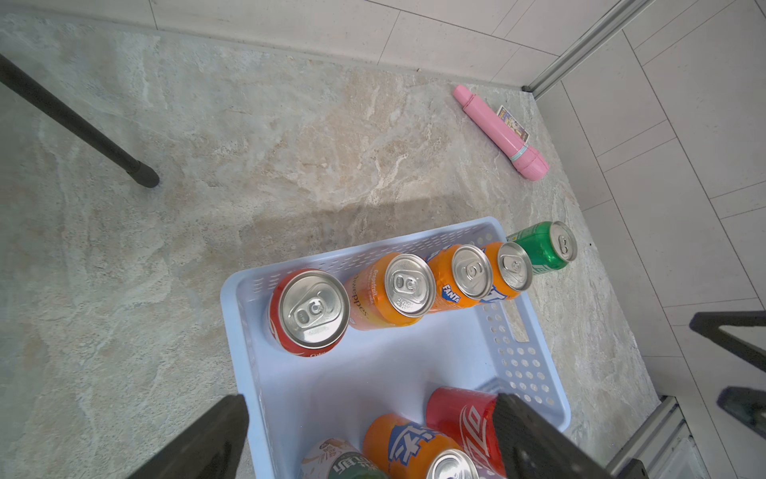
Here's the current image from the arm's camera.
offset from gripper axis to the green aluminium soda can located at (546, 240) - Right: 22.6 cm, then down: 5.6 cm
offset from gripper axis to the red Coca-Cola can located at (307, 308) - Left: 4.7 cm, then down: 3.4 cm
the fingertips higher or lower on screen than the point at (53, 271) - Lower
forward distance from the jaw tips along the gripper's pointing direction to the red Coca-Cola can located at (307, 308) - 9.3 cm
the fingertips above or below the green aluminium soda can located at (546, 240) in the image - Below
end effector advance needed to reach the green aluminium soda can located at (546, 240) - 25.1 cm
